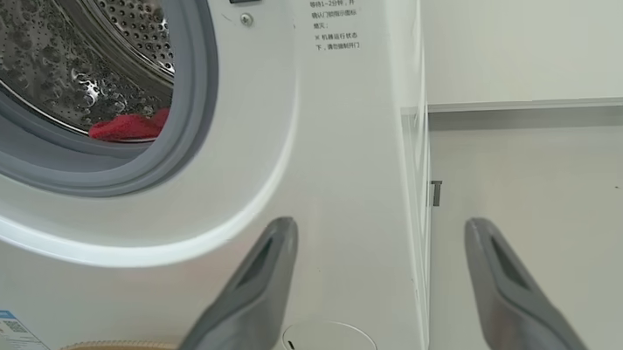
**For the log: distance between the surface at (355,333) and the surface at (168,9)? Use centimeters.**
approx. 34.7 cm

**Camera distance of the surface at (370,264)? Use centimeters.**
approx. 38.7 cm

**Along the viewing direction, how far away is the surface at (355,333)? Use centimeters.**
approx. 45.5 cm

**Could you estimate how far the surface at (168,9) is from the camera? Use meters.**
approx. 0.307 m

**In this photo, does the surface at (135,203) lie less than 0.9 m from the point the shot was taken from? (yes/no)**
yes

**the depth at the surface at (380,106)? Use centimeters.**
approx. 29.9 cm

